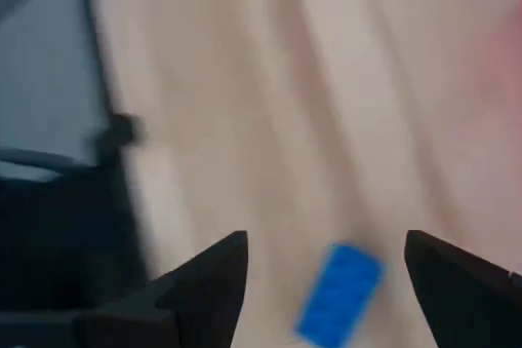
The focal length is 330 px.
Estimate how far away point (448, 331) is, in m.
0.08
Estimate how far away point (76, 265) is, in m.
0.29
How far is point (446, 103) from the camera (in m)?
0.20
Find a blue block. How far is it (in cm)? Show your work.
Pixel: (339, 293)
Endpoints: (315, 346), (364, 249)
Size in pixels = √((364 - 315)² + (346 - 249)²) = 109 px
True size ≈ 6.6 cm
Depth = focal length · true size / size in pixels = 330 · 6.6 / 109 = 20.0 cm
